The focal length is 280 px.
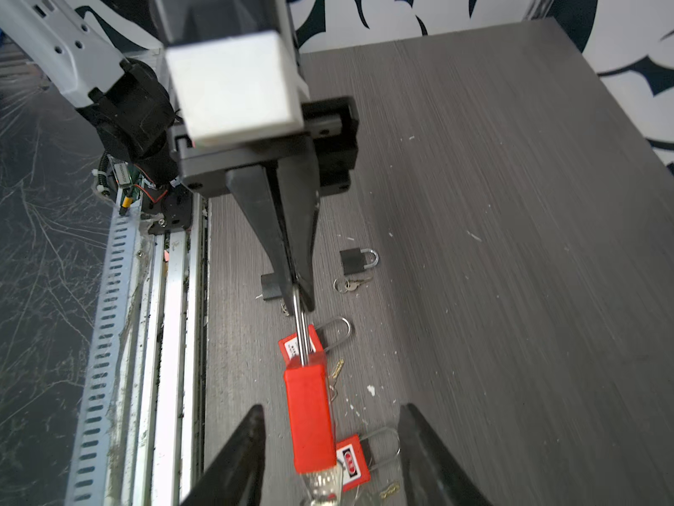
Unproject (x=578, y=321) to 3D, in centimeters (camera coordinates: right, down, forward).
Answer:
(30.0, 8.0, 35.4)

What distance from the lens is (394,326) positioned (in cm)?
35.5

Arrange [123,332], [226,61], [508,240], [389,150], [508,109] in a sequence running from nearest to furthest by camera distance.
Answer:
[226,61] < [123,332] < [508,240] < [389,150] < [508,109]

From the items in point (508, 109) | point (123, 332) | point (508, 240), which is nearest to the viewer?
point (123, 332)

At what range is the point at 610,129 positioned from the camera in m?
0.48

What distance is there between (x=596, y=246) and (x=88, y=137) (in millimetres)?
809

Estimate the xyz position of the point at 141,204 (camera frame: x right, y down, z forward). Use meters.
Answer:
(-0.291, -0.067, 0.420)

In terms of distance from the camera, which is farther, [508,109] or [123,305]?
[508,109]

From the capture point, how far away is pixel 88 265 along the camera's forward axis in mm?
389

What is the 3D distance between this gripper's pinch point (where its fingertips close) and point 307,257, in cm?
8.0

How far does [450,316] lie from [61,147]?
2.185 feet

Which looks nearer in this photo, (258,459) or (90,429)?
(258,459)

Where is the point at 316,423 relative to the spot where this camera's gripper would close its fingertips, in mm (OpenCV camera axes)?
(-8, 26, 42)

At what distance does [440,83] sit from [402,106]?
9.4cm

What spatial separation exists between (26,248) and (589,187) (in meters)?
0.83

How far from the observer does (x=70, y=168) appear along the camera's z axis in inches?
17.99

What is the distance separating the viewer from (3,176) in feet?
1.49

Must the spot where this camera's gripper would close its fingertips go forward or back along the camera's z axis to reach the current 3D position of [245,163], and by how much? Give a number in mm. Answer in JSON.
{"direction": "forward", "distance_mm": 52}

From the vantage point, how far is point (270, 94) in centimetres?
7.3

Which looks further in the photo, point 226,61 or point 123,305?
point 123,305

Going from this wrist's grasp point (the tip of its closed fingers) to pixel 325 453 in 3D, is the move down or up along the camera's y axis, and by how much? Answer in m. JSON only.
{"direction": "down", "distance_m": 0.038}

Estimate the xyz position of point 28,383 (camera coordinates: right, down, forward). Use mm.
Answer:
(-366, 145, 330)

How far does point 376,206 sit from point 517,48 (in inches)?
17.77

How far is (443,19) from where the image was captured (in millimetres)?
635

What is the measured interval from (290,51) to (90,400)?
1.387ft

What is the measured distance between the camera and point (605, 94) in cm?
51.0

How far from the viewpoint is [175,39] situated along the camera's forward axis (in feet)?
0.22
